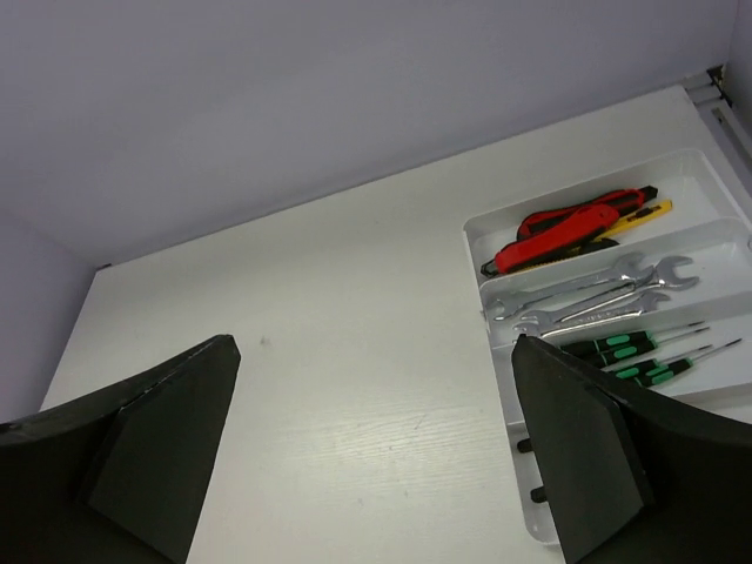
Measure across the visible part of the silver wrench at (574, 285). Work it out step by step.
Real size: about 14.8 cm
Edges: (503, 308), (637, 266)
Size in the image = sqrt((637 - 503)^2 + (308 - 266)^2) = 140 px
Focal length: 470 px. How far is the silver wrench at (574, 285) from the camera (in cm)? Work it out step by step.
Depth = focal length * real size / size in the image = 470 * 14.8 / 140 = 49.7 cm
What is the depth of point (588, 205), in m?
0.536
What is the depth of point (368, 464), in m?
0.506
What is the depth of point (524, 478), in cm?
43.0
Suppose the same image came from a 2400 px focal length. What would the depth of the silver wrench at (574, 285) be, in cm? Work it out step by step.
Depth = focal length * real size / size in the image = 2400 * 14.8 / 140 = 253.7 cm
